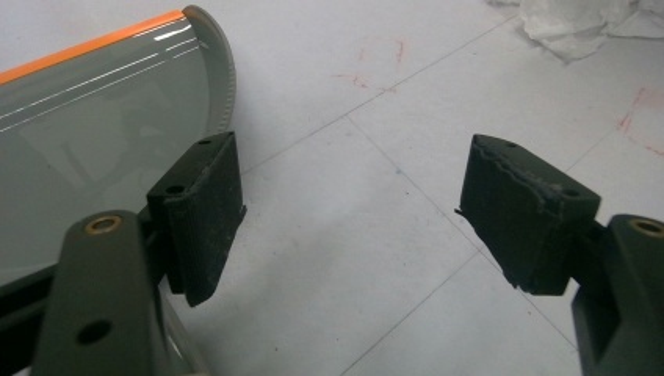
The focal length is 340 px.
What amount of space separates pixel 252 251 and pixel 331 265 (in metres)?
0.033

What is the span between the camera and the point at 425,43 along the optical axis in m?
0.209

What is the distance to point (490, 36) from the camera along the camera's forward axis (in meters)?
0.213

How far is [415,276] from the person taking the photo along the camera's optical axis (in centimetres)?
14.1

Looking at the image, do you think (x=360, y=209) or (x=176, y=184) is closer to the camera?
(x=176, y=184)

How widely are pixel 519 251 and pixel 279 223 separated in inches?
3.75

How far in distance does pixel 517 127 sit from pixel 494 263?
0.079 m

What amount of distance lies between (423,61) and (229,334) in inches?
6.93

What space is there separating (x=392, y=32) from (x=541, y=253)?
17.7cm

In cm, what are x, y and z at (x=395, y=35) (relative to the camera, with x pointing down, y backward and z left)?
(-9.6, -21.2, -3.9)

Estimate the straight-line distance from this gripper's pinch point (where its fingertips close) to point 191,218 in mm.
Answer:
50

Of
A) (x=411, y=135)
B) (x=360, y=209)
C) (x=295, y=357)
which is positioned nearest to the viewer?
(x=295, y=357)

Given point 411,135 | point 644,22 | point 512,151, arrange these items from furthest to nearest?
point 644,22 > point 411,135 > point 512,151

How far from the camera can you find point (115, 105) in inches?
6.86

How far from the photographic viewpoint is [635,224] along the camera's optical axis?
0.232 feet

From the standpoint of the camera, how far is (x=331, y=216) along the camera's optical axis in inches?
5.98

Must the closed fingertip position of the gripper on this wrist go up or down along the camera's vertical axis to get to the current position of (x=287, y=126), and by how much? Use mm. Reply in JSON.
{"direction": "up", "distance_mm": 27}

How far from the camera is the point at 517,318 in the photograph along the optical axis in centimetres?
13.4

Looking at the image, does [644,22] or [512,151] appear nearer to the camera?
[512,151]

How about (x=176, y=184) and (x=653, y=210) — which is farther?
(x=653, y=210)

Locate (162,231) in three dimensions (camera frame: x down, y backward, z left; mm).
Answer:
(10, -76, 38)

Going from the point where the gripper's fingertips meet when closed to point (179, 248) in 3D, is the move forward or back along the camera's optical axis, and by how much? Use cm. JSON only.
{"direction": "back", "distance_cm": 3.2}

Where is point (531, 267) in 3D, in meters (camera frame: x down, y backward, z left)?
(0.019, -0.080, -0.047)

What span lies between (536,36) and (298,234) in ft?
0.646

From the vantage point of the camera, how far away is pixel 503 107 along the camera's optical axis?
187 mm

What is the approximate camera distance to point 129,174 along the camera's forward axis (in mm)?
156

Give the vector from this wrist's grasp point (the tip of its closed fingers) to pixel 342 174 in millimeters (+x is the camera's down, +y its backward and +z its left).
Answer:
(-2, -55, 0)
